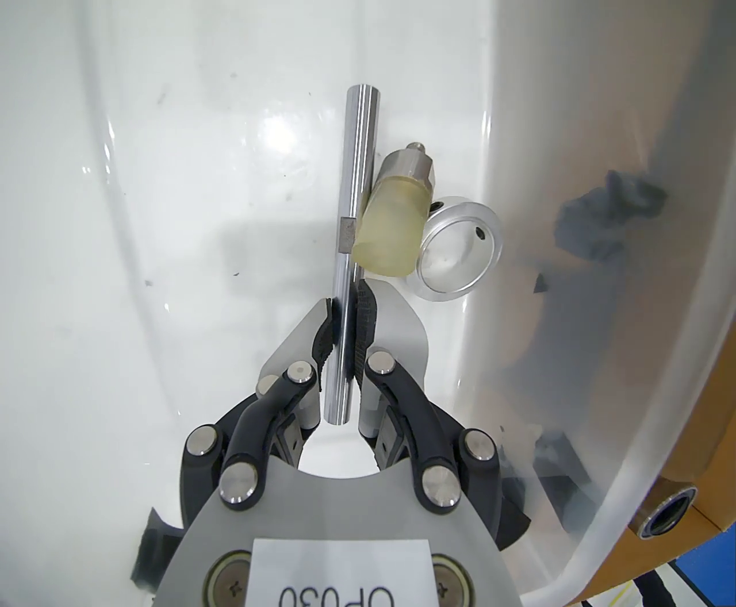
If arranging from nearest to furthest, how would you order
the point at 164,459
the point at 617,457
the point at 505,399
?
the point at 617,457 < the point at 505,399 < the point at 164,459

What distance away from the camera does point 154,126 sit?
115mm

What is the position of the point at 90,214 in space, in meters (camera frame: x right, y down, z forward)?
(-0.114, -0.038, 0.123)

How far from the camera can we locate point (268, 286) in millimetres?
144

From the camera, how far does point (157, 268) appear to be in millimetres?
134

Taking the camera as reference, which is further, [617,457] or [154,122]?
[154,122]

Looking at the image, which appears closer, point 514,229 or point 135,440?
point 514,229

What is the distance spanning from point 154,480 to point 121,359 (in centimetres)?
9.0

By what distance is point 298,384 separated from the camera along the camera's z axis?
0.09 m

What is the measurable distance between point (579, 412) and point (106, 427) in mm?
241

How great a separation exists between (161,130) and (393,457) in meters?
0.15

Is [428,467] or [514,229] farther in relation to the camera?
[514,229]

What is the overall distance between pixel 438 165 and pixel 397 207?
47 mm

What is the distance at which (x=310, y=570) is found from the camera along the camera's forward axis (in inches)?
1.86

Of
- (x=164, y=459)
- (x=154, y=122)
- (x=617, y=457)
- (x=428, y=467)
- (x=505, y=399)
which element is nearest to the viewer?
(x=428, y=467)

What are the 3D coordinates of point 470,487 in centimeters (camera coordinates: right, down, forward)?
(2.8, 4.4, 6.2)

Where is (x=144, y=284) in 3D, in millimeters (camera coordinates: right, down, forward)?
(-98, -6, 136)

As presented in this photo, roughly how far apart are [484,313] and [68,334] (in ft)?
0.72

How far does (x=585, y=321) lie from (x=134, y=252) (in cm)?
19.5

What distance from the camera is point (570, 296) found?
107mm

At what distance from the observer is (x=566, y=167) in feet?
0.34

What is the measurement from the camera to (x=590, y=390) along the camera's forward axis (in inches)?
3.93

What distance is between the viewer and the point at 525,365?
5.28 inches
